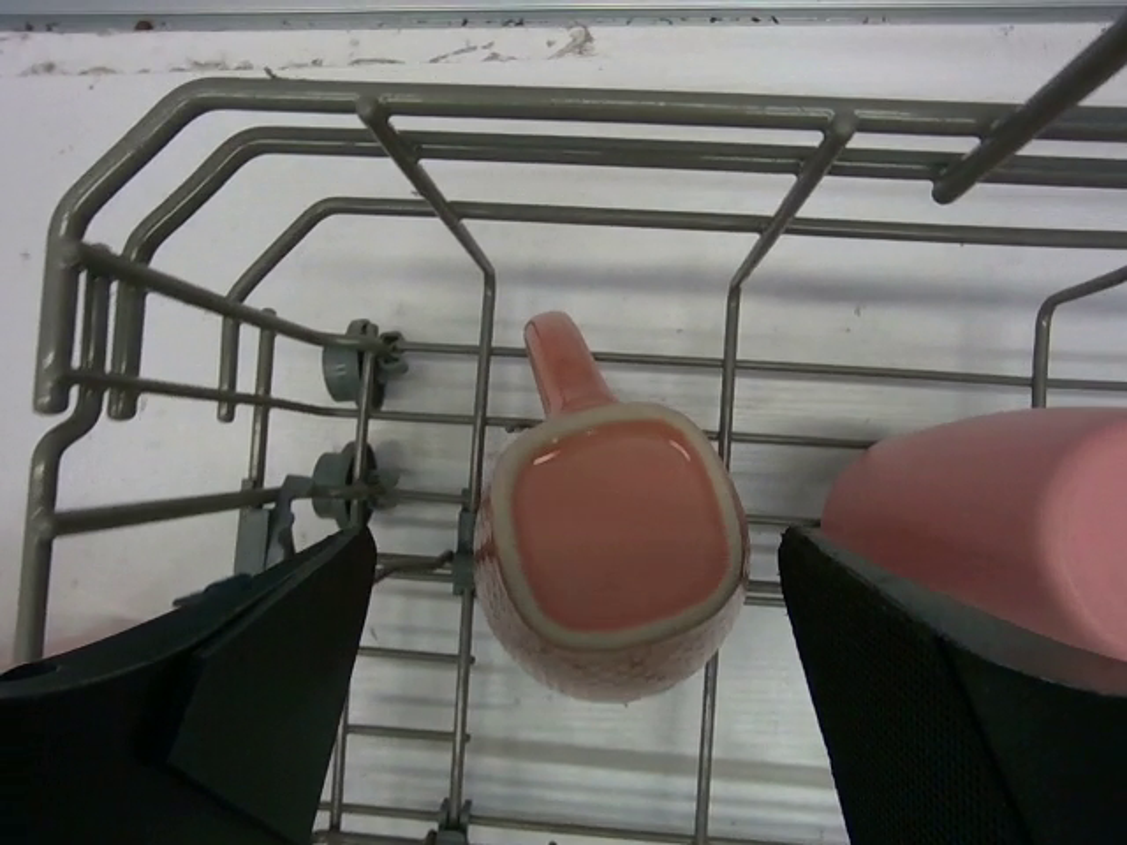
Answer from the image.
How broad is the salmon mug (centimetres)? Number only. Answer: 5.5
Give an estimate of the distance between the pink cup located at [987, 511] and the salmon mug located at [611, 537]. Report lengths in centimetres. Number only. Answer: 8.4
Along the viewing direction, how far away is the pink cup (centimetres)? Number only. Answer: 15.1
